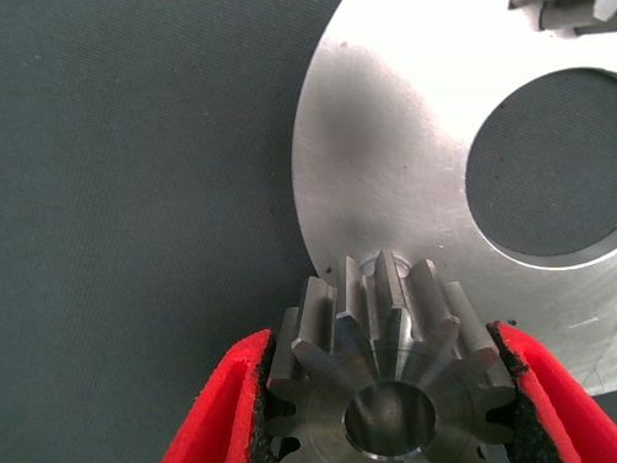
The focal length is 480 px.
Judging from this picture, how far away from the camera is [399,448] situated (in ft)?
0.271

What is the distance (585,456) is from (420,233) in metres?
0.061

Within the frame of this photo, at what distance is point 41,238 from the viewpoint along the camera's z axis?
0.132 metres

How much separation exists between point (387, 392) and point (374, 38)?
0.238 feet

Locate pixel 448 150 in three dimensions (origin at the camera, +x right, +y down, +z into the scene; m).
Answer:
(0.033, -0.019, 0.109)

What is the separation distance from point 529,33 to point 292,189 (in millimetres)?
65

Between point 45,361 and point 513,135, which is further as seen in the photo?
point 45,361

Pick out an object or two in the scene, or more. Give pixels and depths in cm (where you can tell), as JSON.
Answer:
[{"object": "grey planetary gear", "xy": [390, 409], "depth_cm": 8.2}, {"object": "carrier pin", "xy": [401, 265]}, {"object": "shiny round plate", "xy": [385, 159], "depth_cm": 11.0}]

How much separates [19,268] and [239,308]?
62mm

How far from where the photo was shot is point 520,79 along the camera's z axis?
0.102 metres

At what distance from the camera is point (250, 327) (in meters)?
0.136

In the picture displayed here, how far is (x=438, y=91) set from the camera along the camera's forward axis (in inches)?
4.10

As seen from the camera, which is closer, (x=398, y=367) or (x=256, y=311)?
(x=398, y=367)

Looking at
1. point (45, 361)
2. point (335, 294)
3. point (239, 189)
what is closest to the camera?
point (335, 294)

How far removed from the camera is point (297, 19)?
0.108m

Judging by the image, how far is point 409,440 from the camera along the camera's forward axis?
3.24 inches

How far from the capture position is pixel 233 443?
0.068 meters

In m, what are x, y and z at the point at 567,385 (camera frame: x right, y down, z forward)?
(0.041, 0.024, 0.072)
